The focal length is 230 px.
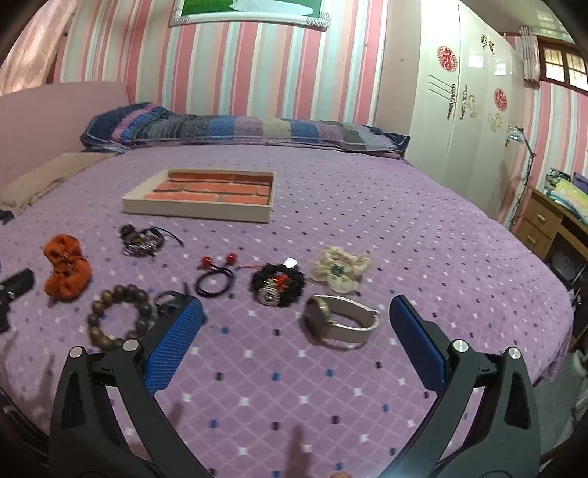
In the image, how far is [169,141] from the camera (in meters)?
1.083

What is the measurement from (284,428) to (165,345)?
14.8 centimetres

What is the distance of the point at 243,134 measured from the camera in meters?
1.160

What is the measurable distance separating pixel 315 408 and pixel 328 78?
204.0 cm

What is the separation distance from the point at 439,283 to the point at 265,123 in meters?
1.213

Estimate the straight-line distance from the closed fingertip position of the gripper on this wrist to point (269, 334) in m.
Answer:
0.114

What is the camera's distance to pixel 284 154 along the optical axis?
1.003 meters

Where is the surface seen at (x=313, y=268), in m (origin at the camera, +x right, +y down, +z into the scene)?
(0.027, 0.046, 0.301)

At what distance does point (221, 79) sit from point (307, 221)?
1.710 meters

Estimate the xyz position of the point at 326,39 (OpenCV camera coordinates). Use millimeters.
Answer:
(281, -1621, 1366)

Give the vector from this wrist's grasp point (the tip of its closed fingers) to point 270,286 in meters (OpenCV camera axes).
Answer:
(-0.027, 0.025, 0.130)

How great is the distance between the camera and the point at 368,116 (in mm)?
1761

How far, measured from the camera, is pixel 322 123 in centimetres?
133.8

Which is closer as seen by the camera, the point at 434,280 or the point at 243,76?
the point at 434,280

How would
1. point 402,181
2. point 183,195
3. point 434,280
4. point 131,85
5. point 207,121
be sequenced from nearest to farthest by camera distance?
1. point 434,280
2. point 183,195
3. point 402,181
4. point 207,121
5. point 131,85

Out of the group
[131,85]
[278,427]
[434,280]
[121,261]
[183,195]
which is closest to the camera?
[278,427]

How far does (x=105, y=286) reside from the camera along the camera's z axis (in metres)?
0.220

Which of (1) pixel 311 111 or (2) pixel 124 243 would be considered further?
(1) pixel 311 111

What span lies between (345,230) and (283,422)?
355mm

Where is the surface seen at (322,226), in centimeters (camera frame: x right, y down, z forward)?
(5.7, -1.5, 44.4)

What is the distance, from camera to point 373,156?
51.98 inches

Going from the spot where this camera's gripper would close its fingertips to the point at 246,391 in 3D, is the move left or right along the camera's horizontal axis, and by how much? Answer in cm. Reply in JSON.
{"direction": "left", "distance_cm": 4.3}

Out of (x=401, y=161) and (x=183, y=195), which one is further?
(x=401, y=161)

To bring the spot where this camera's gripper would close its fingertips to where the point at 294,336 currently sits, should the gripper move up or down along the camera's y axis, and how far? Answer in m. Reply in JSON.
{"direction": "down", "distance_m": 0.070}

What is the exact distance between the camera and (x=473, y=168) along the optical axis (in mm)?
1444

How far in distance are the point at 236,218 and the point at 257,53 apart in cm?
174.0

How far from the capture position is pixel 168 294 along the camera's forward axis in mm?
207
